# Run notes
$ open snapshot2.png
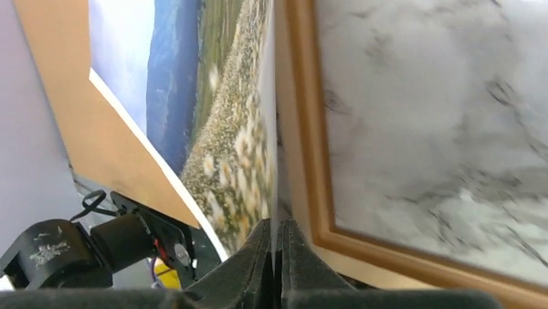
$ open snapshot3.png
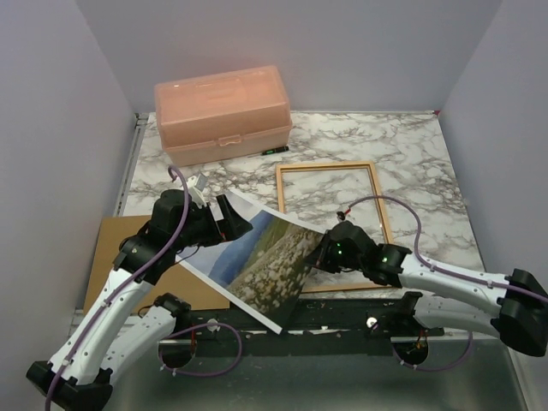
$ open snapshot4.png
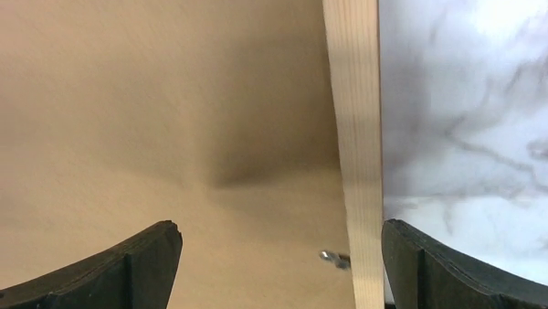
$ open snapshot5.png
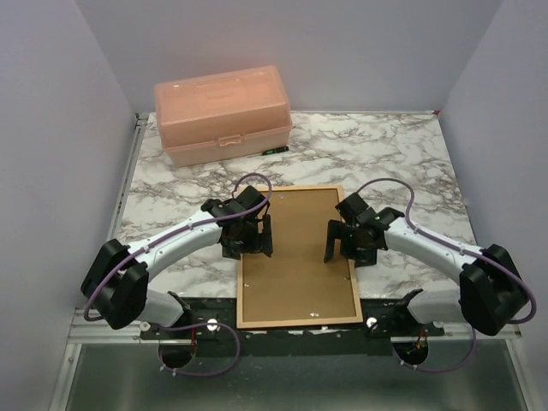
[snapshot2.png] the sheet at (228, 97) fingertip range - 143 millimetres
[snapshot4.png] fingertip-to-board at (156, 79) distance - 79 millimetres
